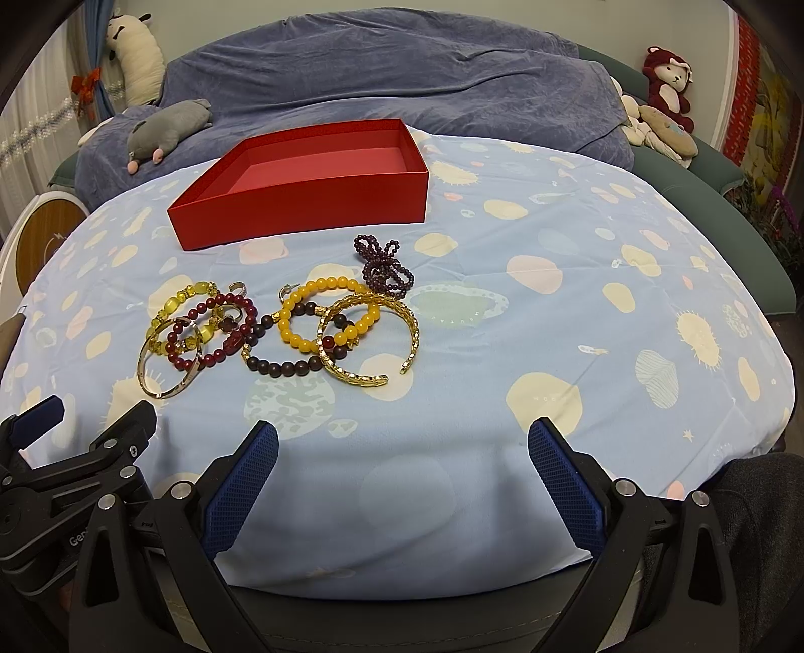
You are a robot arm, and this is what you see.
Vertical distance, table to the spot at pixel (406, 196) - 3 cm
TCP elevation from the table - 2 cm
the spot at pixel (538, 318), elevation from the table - 0 cm
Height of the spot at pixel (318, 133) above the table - 3 cm
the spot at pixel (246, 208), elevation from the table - 3 cm
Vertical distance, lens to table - 14 cm
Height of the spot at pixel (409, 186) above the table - 4 cm
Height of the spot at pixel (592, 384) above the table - 0 cm
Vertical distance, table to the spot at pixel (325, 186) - 4 cm
